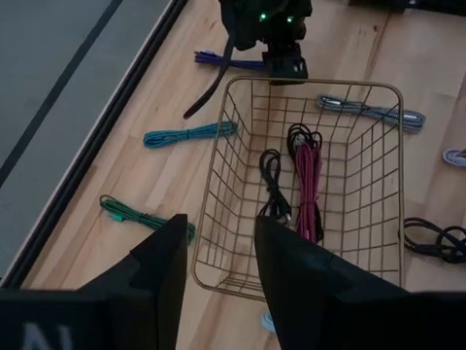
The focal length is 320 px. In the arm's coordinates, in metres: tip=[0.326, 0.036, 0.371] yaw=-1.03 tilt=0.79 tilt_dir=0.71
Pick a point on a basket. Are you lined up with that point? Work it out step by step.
Basket: pixel (360, 189)
Spot straight below the gripper: (248, 300)
Error right in the picture: about 0.177 m
Error up in the picture: about 0.154 m
Picture right, in the arm's axes = (cos(yaw), sin(yaw)) = (cos(-1.03), sin(-1.03)) = (0.515, -0.857)
Picture up, in the arm's axes = (-sin(yaw), cos(yaw)) = (0.857, 0.515)
Move = error right * picture right + error up * picture up = 0.177 * (0.515, -0.857) + 0.154 * (0.857, 0.515) = (0.223, -0.072) m
Target = tip + move = (0.326, 0.036) + (0.223, -0.072) = (0.549, -0.036) m
Length of the move = sqrt(0.223^2 + (-0.072)^2) = 0.234 m
Lined up (within 0.02 m)? 0.234 >= 0.02, so no
